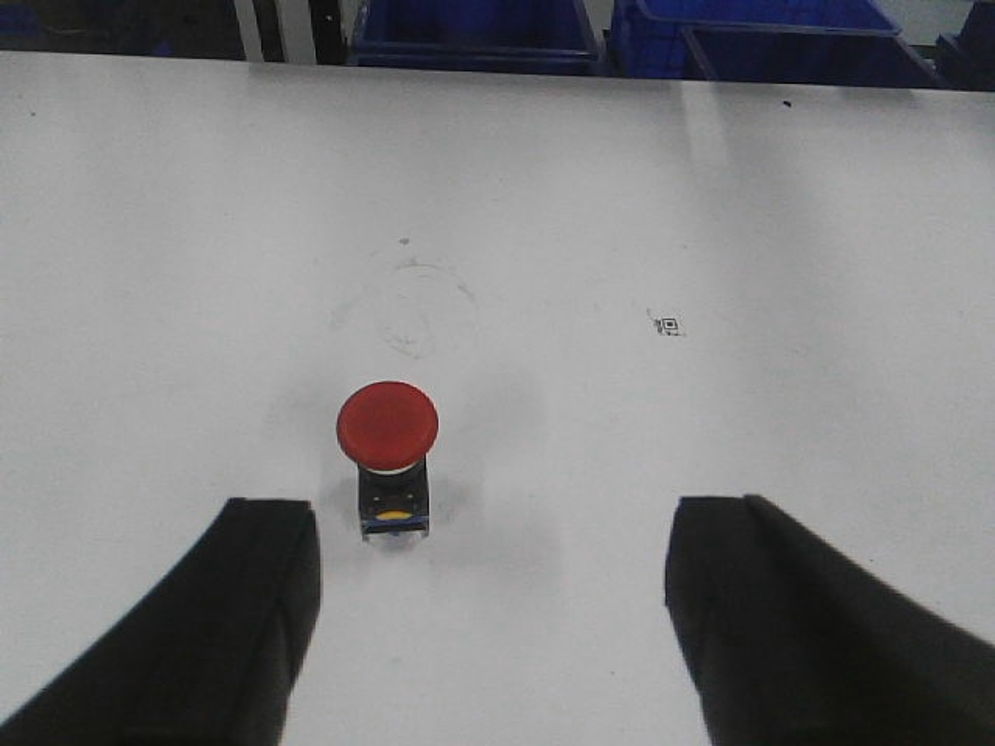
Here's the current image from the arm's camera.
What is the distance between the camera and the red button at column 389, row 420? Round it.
The depth is 29 centimeters.
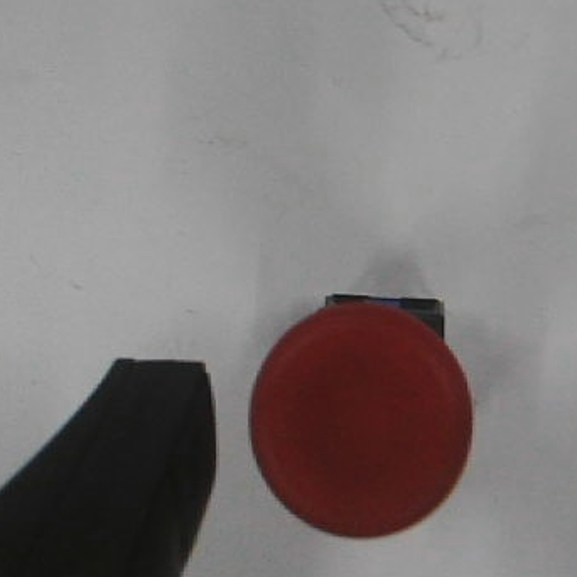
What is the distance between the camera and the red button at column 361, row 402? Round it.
The depth is 14 centimeters.
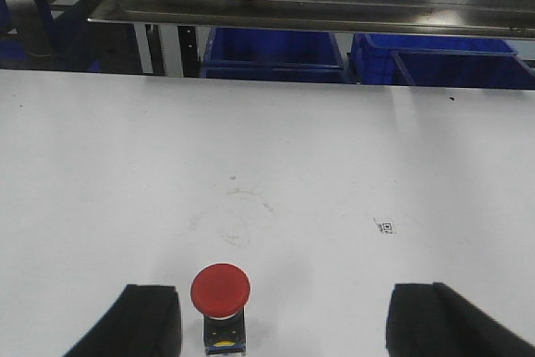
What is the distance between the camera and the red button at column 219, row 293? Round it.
The depth is 29 centimeters.
